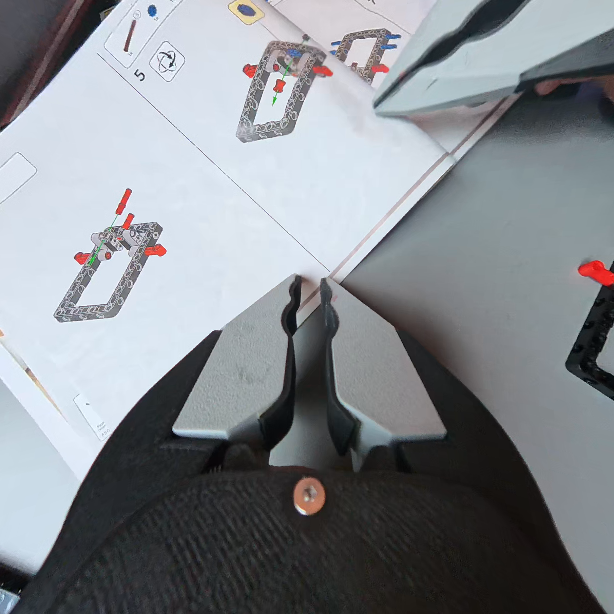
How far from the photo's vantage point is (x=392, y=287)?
0.508 feet

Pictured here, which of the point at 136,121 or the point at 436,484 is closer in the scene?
the point at 436,484

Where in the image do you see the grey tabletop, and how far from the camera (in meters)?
(480, 244), 0.162 meters

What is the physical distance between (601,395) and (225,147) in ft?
0.806

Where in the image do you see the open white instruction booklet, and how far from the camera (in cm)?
[197, 162], 15.6 cm

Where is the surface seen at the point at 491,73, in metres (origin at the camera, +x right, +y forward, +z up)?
(0.082, 0.119, 0.103)

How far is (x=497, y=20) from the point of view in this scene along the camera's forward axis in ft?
0.414

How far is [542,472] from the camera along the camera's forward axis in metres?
0.134

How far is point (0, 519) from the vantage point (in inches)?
4.95

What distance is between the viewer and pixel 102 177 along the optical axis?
0.158m

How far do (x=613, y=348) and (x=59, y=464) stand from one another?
291mm

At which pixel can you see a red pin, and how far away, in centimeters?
(596, 272), 15.1 centimeters

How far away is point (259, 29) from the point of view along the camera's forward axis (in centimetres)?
15.1

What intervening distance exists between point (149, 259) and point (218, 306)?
4.7cm

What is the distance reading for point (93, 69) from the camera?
0.157 metres

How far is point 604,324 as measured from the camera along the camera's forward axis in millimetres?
145

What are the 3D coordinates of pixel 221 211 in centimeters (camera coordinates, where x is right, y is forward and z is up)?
(-4.9, 15.5, 5.4)

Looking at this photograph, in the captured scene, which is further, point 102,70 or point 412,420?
point 102,70

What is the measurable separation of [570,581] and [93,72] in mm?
267
